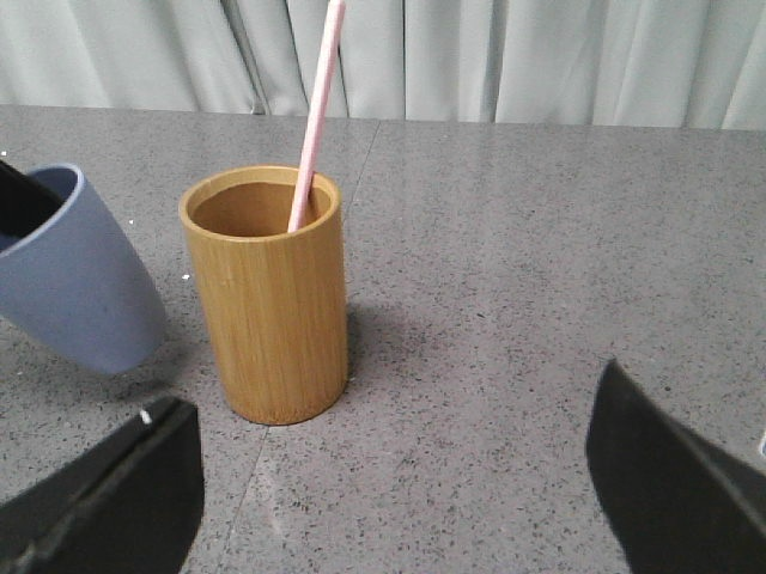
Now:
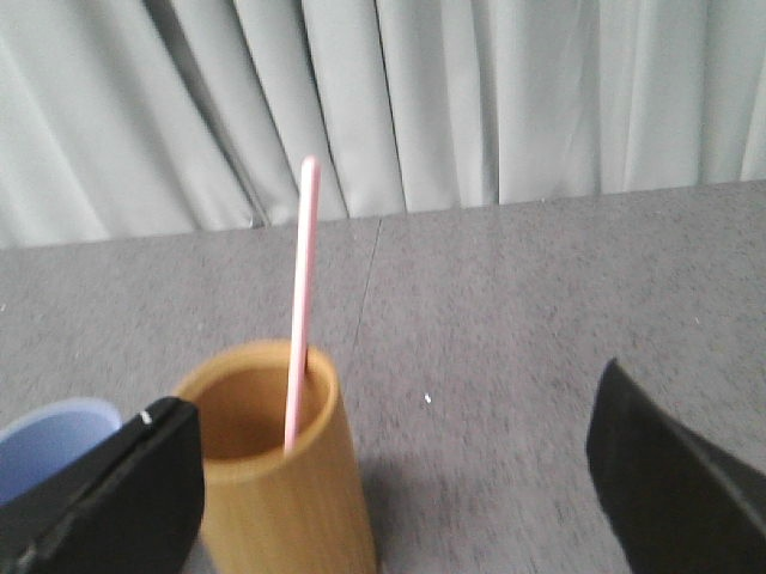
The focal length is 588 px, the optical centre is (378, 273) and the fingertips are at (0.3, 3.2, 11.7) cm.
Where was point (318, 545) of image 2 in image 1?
[306, 330]
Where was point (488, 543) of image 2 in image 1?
[445, 369]
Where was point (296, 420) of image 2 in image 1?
[300, 212]
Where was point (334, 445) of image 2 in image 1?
[331, 241]
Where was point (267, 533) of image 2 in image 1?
[265, 301]
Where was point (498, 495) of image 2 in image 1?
[458, 339]
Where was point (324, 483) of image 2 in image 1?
[319, 271]
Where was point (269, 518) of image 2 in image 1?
[268, 286]
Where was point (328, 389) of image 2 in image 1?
[330, 202]
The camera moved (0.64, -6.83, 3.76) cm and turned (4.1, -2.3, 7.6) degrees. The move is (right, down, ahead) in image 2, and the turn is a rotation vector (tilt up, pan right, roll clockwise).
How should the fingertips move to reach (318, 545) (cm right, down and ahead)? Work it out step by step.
In image 1: (306, 330)
Lens distortion: small
Without the rotation = (306, 330) rotated by (-4.1, 2.3, -7.6) degrees = (340, 380)
Disparity in y = 380 − 545 = -165 px
Pixels from centre = 380 − 273 = 107 px
Depth = (focal length × move down − pixels from centre × move ahead) ÷ disparity = (588 × (-6.83) − 107 × 3.76) ÷ (-165) = (-4016.04 − 402.32) ÷ (-165) = -4418.36 ÷ (-165) = 26.8 cm
Right of the camera = (x − centre x) × depth ÷ focal length = (318 − 378) × 26.8 ÷ 588 = -2.7 cm
Down from the camera = (y − centre y) × depth ÷ focal length = (545 − 273) × 26.8 ÷ 588 = 12.4 cm
Offset = (right, down, depth) − fingertips = (-2.7, 12.4, 26.8) − (0.3, 3.2, 11.7) = (-3.0, 9.2, 15.1) cm
Between the fingers? no
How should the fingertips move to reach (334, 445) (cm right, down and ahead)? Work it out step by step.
In image 1: (331, 241)
Lens distortion: small
Without the rotation = (331, 241) rotated by (-4.1, 2.3, -7.6) degrees = (354, 288)
Disparity in y = 288 − 445 = -157 px
Pixels from centre = 288 − 273 = 15 px
Depth = (focal length × move down − pixels from centre × move ahead) ÷ disparity = (588 × (-6.83) − 15 × 3.76) ÷ (-157) = (-4016.04 − 56.4) ÷ (-157) = -4072.44 ÷ (-157) = 25.9 cm
Right of the camera = (x − centre x) × depth ÷ focal length = (334 − 378) × 25.9 ÷ 588 = -1.9 cm
Down from the camera = (y − centre y) × depth ÷ focal length = (445 − 273) × 25.9 ÷ 588 = 7.6 cm
Offset = (right, down, depth) − fingertips = (-1.9, 7.6, 25.9) − (0.3, 3.2, 11.7) = (-2.2, 4.4, 14.2) cm
Between the fingers? no
